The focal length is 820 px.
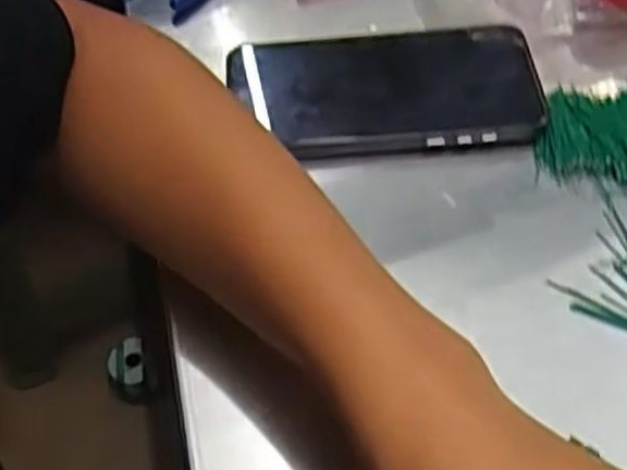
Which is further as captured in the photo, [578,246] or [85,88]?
[578,246]

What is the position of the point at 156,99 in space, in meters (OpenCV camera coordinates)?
(-0.065, -0.056, 0.333)

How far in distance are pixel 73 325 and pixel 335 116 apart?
81.7 centimetres

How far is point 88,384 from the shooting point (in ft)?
3.846

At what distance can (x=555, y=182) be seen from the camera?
408mm

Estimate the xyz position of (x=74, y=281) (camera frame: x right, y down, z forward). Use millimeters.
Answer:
(-325, 63, 1099)

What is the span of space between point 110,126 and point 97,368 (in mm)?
891

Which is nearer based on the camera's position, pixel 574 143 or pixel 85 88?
pixel 85 88

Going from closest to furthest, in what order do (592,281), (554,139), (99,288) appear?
(592,281) < (554,139) < (99,288)

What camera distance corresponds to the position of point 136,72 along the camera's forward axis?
343 millimetres

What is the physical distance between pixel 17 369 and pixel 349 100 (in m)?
0.890

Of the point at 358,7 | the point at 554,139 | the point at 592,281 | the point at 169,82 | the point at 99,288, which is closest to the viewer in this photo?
the point at 169,82

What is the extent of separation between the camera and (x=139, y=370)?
3.639 ft

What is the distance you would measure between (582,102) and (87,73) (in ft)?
0.827

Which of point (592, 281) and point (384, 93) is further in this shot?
point (384, 93)

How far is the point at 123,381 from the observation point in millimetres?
1105

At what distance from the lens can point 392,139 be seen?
412 mm

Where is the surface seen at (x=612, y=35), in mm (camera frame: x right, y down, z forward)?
(176, -118, 483)

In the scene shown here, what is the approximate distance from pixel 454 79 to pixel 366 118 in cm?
5.3

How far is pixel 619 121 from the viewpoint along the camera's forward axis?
0.417 meters

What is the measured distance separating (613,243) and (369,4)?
8.61 inches

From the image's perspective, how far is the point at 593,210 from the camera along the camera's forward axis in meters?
0.395

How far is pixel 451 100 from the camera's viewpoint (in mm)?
420
